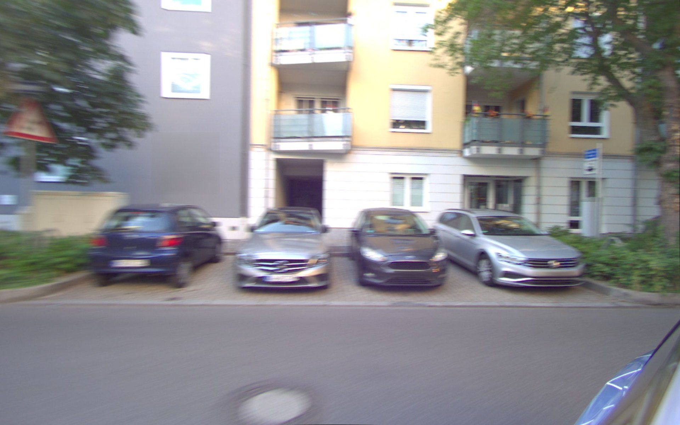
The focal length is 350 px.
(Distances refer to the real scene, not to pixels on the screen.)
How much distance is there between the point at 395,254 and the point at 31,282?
6.26m

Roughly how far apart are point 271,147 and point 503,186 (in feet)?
40.1

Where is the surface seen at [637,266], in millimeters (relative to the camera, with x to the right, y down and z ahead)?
(5554, 1024, 6472)

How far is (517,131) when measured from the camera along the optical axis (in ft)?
38.8

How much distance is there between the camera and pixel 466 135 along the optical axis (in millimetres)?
12515

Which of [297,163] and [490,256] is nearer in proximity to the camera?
[490,256]

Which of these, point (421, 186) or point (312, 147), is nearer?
point (312, 147)

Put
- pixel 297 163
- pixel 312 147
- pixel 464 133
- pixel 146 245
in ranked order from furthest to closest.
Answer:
pixel 297 163, pixel 464 133, pixel 312 147, pixel 146 245

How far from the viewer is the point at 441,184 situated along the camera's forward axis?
12.7 m

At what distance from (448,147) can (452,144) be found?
0.74 feet

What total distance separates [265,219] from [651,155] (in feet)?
27.1

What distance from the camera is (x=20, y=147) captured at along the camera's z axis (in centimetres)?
840

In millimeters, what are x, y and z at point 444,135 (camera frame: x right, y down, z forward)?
(3908, -2521, 12639)

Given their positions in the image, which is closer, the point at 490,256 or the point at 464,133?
the point at 490,256

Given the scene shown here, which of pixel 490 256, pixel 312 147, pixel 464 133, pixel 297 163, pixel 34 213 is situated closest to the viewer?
pixel 490 256

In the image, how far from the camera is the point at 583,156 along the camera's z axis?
506 inches

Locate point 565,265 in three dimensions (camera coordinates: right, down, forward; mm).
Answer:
(4231, 1011, 6462)

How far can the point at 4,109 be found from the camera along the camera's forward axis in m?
7.29

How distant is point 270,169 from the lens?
1233 centimetres

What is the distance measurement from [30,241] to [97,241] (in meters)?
2.14

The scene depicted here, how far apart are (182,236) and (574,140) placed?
13.5m

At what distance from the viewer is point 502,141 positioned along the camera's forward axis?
11.7 metres

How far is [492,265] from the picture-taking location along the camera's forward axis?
7.06 metres
